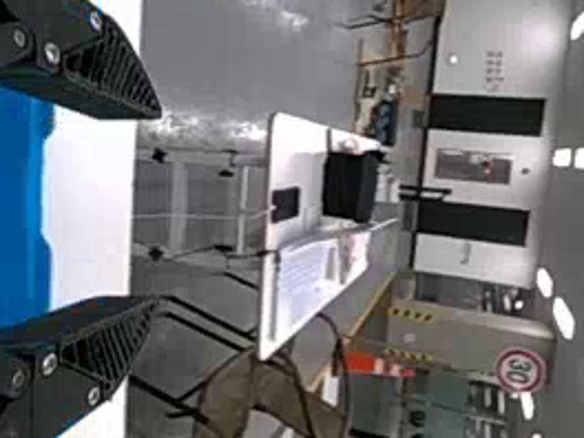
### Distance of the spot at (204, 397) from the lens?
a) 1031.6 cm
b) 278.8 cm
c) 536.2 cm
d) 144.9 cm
d

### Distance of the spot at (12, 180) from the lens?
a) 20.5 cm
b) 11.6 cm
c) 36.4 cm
c

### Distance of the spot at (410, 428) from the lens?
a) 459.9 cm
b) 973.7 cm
b

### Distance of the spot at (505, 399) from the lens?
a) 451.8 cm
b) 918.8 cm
b

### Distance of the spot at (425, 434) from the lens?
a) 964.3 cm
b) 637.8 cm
a

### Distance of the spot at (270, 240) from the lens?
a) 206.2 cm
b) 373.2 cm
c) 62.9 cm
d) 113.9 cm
d

